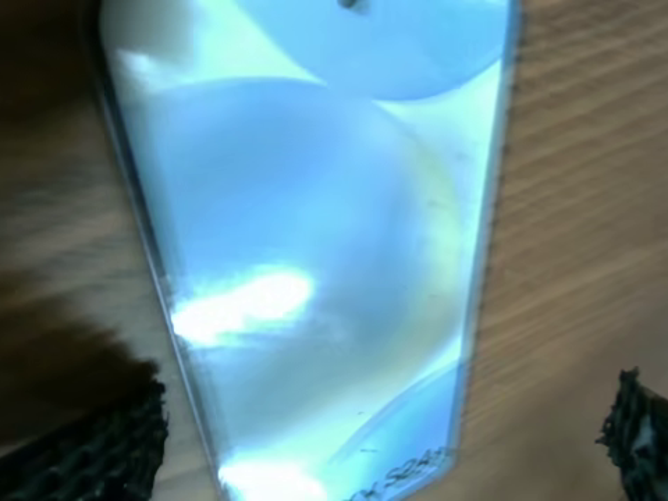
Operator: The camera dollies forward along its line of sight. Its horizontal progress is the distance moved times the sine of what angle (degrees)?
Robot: 39°
